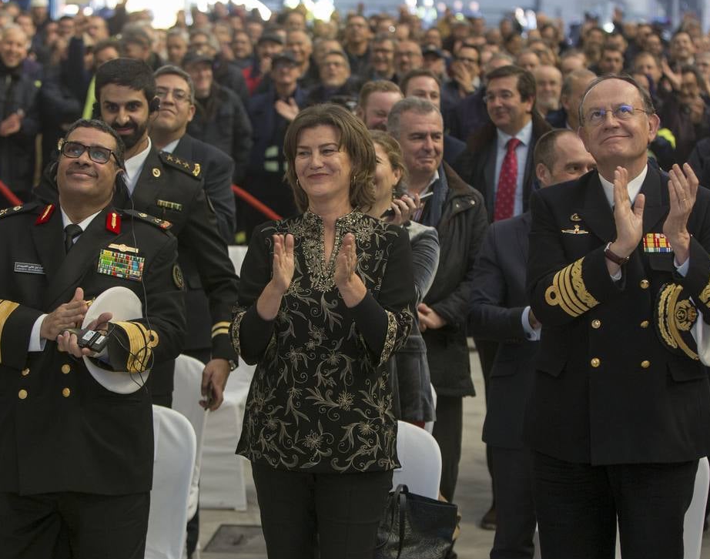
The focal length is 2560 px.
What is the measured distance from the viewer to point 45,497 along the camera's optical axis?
7.26 metres

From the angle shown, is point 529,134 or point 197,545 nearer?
point 197,545

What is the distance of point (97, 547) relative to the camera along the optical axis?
7314 mm

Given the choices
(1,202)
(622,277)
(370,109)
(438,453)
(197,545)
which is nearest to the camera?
(622,277)

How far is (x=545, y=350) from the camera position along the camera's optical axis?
722cm

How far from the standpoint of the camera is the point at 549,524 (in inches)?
282

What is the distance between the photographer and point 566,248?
7150 mm

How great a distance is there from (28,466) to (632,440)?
66.8 inches

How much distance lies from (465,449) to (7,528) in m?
7.31

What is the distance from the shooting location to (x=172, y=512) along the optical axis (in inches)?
334

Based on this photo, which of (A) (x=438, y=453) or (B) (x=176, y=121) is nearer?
(A) (x=438, y=453)

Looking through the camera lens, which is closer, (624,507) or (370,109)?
(624,507)

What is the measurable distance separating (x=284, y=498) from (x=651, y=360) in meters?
1.08

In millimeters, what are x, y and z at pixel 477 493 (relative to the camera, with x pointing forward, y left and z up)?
(12956, -622, -1082)

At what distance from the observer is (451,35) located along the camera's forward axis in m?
28.4

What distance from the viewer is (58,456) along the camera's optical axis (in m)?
7.19

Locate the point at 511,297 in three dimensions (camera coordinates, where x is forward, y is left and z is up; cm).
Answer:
(941, -58, -7)

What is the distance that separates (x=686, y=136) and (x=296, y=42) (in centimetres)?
377

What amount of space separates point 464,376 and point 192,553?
135 cm

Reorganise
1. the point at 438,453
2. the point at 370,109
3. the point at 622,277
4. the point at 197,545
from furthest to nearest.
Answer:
1. the point at 370,109
2. the point at 197,545
3. the point at 438,453
4. the point at 622,277

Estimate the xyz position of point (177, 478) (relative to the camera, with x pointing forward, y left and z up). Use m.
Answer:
(8.44, 0.59, -0.66)

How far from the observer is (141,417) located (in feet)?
24.6

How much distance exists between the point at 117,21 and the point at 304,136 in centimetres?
2278
